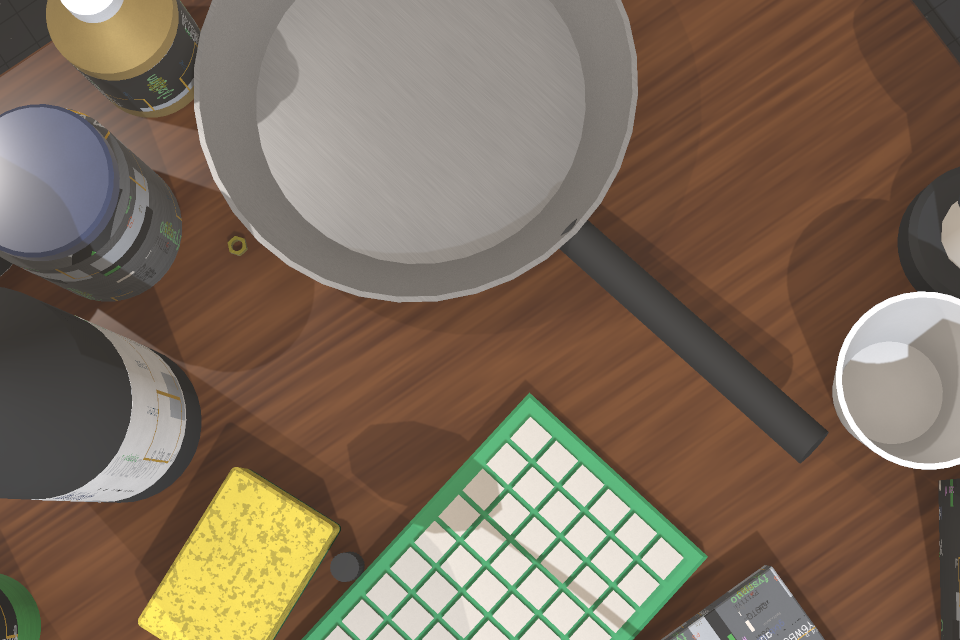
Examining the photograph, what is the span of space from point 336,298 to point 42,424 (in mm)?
277

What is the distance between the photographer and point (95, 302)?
0.918 meters

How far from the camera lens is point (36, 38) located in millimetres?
1703

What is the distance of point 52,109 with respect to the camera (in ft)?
2.573

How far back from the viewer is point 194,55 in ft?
2.937

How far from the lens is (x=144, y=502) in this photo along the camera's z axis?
2.963 ft

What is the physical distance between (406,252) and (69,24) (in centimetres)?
21.8

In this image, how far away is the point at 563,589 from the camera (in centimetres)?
87.5

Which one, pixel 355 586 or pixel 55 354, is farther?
pixel 355 586

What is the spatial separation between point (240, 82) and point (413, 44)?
99 millimetres

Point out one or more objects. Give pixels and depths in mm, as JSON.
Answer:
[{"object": "pan", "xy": [445, 155], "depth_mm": 916}, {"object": "cup", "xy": [904, 380], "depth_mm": 891}]

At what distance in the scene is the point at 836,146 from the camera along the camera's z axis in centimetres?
91.2

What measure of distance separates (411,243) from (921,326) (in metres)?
0.279

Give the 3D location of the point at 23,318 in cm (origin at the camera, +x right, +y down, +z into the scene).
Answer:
(-18.6, -0.1, 66.5)

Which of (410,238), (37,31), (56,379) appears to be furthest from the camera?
(37,31)

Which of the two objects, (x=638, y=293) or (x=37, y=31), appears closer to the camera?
(x=638, y=293)

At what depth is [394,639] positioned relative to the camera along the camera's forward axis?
872 millimetres

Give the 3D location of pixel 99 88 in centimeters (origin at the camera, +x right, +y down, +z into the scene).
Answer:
(-20.5, -12.5, 88.3)
